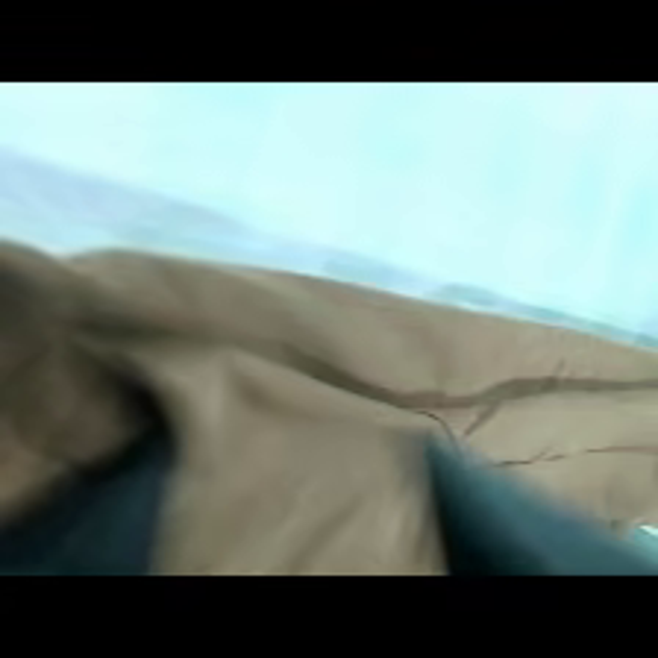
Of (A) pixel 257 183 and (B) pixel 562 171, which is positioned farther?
(B) pixel 562 171

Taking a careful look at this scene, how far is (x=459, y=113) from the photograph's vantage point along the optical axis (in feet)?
0.93

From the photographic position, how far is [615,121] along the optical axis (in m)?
0.37

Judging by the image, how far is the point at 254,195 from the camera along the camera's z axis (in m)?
0.23

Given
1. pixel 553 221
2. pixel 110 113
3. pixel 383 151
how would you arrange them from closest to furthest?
pixel 110 113 → pixel 383 151 → pixel 553 221

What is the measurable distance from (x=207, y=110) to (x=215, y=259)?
46 mm

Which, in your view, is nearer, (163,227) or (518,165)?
(163,227)

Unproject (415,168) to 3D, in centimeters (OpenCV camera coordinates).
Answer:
(4.2, -6.7, 27.4)

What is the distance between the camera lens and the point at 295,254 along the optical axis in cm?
24.5

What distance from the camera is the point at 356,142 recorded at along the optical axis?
0.818 feet

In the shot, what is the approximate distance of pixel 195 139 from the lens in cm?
20.5

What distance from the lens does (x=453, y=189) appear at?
294 mm

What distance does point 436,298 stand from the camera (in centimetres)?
30.8

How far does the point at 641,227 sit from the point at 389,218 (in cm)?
23.4

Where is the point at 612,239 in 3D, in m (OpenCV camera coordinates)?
(0.176, -0.058, 0.406)

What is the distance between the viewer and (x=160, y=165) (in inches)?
7.88

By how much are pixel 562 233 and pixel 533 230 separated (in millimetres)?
30

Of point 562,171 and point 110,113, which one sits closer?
point 110,113

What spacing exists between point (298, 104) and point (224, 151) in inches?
1.25

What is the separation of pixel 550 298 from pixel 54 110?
28.1cm

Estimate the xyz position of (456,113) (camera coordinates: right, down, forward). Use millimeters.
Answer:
(60, -91, 281)

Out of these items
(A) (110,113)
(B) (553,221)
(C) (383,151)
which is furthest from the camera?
(B) (553,221)

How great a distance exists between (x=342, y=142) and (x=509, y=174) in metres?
0.11
